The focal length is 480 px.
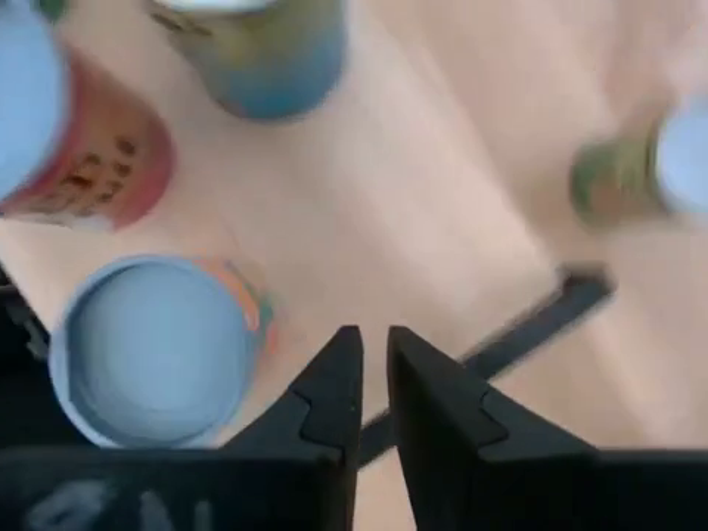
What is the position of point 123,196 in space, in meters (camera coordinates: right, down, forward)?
(-0.084, -0.025, 0.171)

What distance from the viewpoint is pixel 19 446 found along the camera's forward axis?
0.47 meters

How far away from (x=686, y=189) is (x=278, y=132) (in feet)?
0.71

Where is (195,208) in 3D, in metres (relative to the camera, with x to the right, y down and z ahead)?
(-0.068, -0.024, 0.203)

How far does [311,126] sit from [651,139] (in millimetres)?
186

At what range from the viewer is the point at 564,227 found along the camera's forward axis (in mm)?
352

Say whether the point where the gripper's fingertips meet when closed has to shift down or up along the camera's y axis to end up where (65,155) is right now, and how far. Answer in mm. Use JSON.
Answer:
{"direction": "up", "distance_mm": 49}

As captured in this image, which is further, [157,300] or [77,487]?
[157,300]

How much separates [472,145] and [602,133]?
198 mm

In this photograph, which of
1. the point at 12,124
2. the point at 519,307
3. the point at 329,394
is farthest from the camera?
the point at 519,307

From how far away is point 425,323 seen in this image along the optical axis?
0.21 meters

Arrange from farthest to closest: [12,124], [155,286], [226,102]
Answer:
[226,102] → [155,286] → [12,124]

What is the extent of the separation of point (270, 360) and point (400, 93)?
0.415ft

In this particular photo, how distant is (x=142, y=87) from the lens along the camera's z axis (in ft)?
0.66

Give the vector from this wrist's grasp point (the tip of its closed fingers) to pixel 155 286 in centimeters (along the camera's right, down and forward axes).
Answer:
(-6.8, -1.2, 3.8)

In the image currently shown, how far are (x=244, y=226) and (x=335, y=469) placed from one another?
163 millimetres

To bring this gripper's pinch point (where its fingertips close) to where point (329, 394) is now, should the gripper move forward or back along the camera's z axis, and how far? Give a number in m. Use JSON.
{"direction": "back", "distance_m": 0.040}

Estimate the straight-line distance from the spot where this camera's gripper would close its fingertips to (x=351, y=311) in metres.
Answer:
0.10

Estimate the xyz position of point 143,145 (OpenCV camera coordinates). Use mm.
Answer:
(-76, -44, 171)

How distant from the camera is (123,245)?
20.1cm

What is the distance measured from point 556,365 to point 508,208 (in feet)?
0.63

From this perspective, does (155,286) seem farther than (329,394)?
Yes

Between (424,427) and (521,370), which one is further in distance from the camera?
(521,370)

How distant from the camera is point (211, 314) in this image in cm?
14.9

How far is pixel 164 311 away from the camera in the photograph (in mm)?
149

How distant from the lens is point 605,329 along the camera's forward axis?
0.35 m

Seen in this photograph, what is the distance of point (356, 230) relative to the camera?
0.20 m
